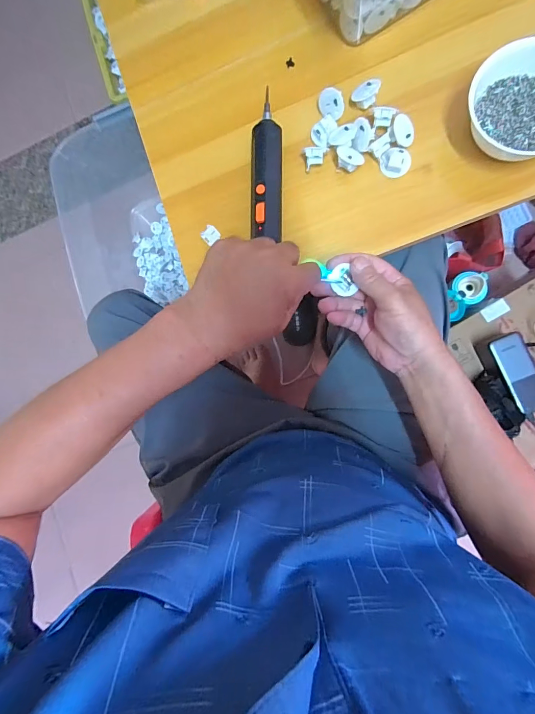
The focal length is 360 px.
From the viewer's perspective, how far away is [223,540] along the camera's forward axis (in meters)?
0.261

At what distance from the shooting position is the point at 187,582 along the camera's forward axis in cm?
22.4

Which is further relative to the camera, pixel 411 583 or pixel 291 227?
pixel 291 227

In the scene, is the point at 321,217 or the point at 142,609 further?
the point at 321,217

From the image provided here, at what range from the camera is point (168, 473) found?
490mm

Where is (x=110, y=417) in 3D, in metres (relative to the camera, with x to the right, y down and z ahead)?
(-0.122, 0.047, 0.278)

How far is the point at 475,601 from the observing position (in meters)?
0.224

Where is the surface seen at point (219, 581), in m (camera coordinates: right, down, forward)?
(-0.032, 0.147, 0.234)

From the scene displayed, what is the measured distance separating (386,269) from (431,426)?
0.163 meters

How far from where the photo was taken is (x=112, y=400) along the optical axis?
0.274 m

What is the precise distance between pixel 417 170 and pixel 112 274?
2.785ft

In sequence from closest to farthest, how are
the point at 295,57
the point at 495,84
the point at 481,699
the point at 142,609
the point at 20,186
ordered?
the point at 481,699, the point at 142,609, the point at 495,84, the point at 295,57, the point at 20,186

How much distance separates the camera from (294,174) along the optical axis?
422 millimetres

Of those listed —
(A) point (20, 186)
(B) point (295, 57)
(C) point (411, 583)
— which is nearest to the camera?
(C) point (411, 583)

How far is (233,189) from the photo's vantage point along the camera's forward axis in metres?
0.448

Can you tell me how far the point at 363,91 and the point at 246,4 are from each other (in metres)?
0.211

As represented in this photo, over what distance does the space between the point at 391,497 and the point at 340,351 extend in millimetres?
212

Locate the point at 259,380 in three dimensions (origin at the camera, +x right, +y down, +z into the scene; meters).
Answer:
(-0.019, 0.057, 0.871)

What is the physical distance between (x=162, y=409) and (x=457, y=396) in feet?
1.199

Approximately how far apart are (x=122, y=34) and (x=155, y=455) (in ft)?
1.843

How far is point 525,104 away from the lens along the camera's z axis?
0.377 meters

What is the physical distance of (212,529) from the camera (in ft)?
0.873

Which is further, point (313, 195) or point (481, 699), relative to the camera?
point (313, 195)
